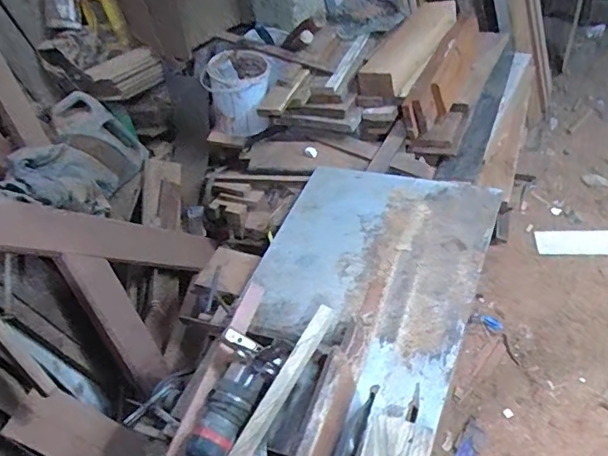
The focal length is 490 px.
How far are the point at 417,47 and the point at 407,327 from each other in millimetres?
1041

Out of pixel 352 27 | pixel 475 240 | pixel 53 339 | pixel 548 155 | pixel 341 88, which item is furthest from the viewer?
pixel 548 155

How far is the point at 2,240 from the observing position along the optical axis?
44.77 inches

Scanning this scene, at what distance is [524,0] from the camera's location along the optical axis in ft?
6.680

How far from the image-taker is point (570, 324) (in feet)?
5.068

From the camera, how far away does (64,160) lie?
1.388 m

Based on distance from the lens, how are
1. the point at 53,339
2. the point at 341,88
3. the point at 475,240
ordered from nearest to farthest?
the point at 475,240
the point at 53,339
the point at 341,88

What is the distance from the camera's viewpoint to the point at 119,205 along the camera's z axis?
164.9cm

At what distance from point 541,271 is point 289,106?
103.3cm

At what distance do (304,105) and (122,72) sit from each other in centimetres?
57.8

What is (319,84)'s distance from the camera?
1.494 metres

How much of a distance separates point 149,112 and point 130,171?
258mm

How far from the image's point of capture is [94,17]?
5.393 ft

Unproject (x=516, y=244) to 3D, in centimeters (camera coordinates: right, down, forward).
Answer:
(76.5, 5.9, 176.3)

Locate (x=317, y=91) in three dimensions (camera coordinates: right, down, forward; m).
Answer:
(0.041, -0.408, 1.485)

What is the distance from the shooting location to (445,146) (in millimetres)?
1449

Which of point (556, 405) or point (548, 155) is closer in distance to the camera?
point (556, 405)

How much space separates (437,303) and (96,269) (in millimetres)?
837

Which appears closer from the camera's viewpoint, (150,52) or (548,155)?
(150,52)

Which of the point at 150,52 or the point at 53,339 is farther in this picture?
the point at 150,52

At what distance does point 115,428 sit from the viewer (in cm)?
122.4

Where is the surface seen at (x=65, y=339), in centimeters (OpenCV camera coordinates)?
(-61.6, 28.9, 129.5)

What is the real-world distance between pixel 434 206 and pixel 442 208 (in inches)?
0.82
